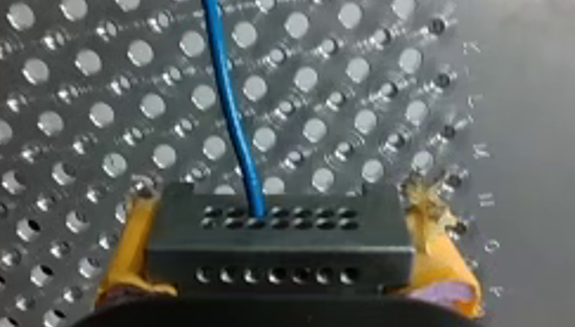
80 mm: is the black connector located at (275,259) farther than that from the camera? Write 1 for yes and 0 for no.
1
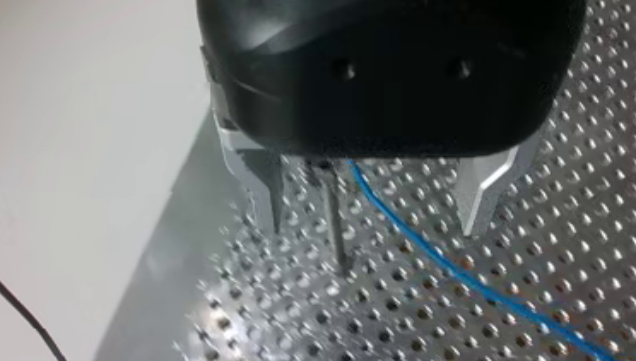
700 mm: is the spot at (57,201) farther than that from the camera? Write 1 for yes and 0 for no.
0
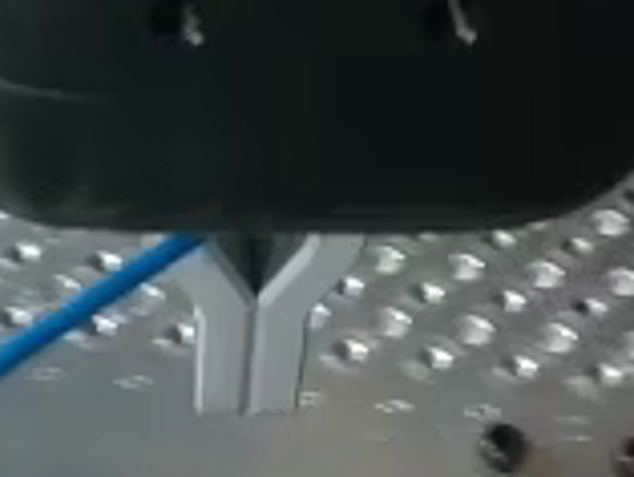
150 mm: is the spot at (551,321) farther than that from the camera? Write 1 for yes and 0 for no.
1
